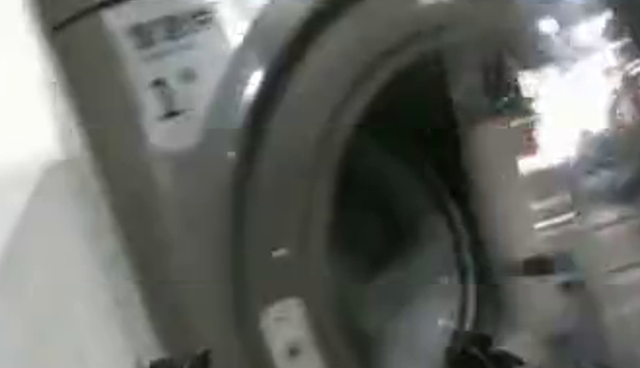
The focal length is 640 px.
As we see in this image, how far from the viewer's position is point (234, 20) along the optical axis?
1.693ft

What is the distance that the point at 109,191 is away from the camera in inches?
19.51

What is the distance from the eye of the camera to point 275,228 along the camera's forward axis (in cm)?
50.6

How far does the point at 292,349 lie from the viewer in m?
0.49

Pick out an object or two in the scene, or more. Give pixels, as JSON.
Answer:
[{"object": "door", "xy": [617, 141]}]

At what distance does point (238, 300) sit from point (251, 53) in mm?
195

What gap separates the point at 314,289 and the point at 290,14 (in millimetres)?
222

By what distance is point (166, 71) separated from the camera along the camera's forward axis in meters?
0.50

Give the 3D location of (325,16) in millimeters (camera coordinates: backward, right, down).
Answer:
(-536, 4, -137)

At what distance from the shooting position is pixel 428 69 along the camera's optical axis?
1.876 ft

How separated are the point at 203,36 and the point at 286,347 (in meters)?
0.25

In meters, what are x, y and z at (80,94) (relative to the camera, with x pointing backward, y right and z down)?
(-0.497, -0.186, -0.069)

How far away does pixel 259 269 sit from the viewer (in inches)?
19.55

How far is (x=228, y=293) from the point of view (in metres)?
0.49

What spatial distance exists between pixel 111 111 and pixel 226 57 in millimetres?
98
